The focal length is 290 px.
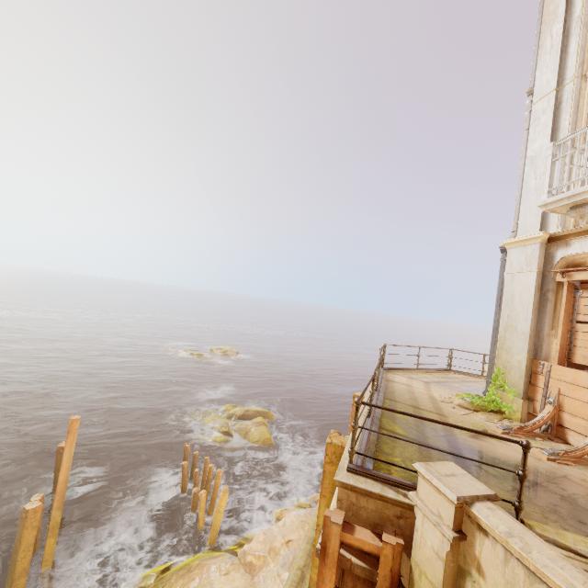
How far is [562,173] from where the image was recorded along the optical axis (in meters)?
5.50

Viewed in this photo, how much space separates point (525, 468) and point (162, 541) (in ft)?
50.5

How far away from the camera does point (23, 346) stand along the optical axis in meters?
40.1

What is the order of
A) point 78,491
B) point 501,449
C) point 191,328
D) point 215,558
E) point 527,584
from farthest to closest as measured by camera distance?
point 191,328 > point 78,491 > point 215,558 > point 501,449 > point 527,584

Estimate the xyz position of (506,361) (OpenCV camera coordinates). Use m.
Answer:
(5.70, 1.81, 7.88)

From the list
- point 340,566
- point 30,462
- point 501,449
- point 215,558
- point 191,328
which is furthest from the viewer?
point 191,328

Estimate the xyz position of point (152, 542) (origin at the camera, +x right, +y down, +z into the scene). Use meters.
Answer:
(-6.10, 10.76, 12.73)

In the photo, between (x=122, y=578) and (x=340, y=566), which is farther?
(x=122, y=578)

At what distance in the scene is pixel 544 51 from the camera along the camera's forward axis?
26.6ft

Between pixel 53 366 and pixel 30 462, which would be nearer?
pixel 30 462

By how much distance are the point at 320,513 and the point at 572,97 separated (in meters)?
11.1

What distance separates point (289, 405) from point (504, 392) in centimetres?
2567

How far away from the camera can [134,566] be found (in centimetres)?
1157

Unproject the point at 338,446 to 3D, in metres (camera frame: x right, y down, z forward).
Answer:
(0.84, 2.87, 5.54)

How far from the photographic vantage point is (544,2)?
832 centimetres

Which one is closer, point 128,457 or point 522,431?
point 522,431

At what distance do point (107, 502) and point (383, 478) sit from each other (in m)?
16.9

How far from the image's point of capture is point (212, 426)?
2180 cm

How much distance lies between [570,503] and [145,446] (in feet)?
73.6

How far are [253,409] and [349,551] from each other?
22.4 metres

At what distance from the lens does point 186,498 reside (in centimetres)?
1462

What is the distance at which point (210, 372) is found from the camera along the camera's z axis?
39406 mm

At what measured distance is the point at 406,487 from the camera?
3.84m
